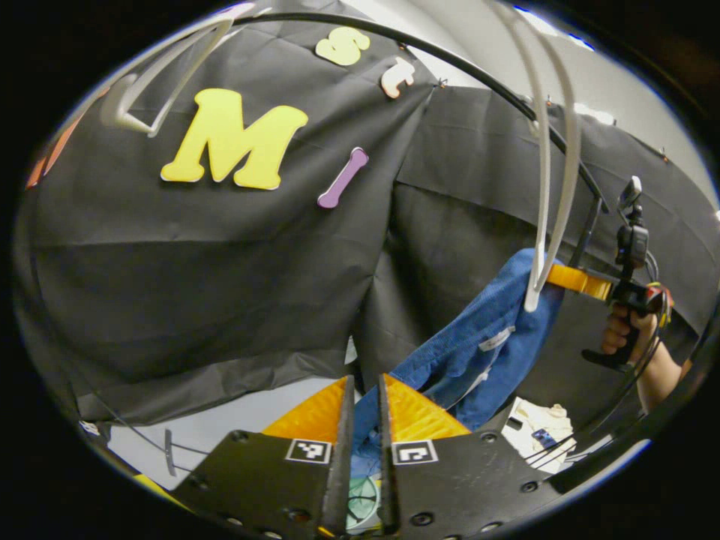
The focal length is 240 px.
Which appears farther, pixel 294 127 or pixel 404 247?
pixel 404 247

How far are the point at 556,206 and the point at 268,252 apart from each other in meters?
1.017

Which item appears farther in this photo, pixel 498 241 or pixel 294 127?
pixel 498 241

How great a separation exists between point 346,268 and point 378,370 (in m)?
0.605

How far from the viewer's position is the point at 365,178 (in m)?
0.858

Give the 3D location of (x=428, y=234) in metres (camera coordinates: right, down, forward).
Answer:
(0.276, -0.164, 0.928)

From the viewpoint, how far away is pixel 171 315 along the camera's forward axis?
55.1 centimetres

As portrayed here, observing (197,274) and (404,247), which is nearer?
(197,274)

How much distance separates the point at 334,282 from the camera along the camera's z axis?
1.028 metres

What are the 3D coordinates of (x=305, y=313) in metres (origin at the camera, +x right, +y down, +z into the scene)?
(-0.239, 0.213, 1.016)

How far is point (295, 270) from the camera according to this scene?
2.839 feet

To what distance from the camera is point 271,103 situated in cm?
45.3

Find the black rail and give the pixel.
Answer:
(491, 81)

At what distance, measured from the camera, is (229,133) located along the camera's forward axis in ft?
1.415

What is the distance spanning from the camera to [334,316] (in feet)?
3.663

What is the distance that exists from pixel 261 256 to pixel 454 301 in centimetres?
72.8

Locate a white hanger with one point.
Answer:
[571, 172]

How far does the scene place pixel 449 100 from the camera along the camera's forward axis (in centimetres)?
76.9

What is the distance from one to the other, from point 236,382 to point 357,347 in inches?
26.50

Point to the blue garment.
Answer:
[486, 337]
